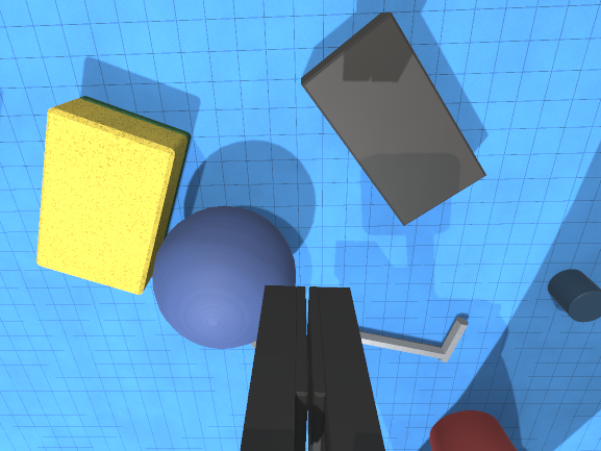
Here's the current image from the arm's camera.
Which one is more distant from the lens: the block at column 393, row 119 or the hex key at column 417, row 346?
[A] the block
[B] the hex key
[B] the hex key
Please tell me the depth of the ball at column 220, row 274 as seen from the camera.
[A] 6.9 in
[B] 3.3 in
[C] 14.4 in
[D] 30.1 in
[A] 6.9 in
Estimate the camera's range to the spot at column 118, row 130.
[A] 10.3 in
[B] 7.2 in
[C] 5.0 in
[B] 7.2 in
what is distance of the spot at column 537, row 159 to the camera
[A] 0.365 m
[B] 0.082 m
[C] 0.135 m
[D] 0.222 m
[D] 0.222 m
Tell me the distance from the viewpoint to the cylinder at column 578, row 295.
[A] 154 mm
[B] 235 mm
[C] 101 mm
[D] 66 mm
[B] 235 mm
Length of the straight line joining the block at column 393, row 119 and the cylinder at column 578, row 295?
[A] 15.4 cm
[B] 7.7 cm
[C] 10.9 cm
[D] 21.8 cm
[A] 15.4 cm
